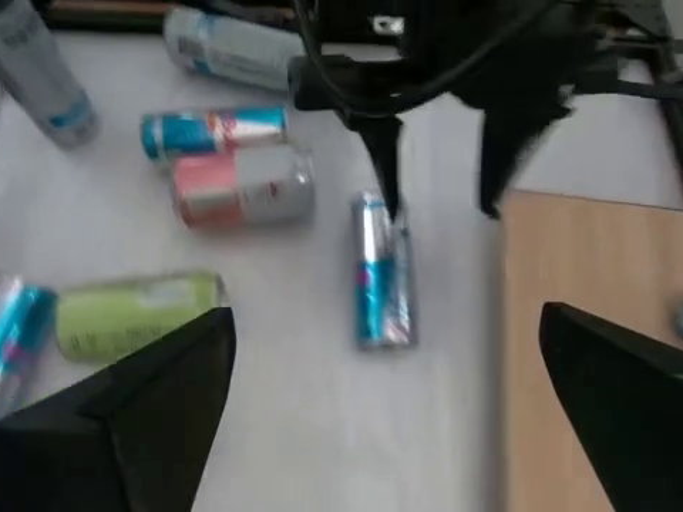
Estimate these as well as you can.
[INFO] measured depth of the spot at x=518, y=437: 33.7 cm.
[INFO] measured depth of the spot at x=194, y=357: 8.0 cm.
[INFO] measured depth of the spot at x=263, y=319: 41.0 cm.
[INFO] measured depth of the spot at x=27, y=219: 43.7 cm.
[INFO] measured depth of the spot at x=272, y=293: 41.9 cm.
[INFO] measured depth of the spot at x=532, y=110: 24.9 cm.
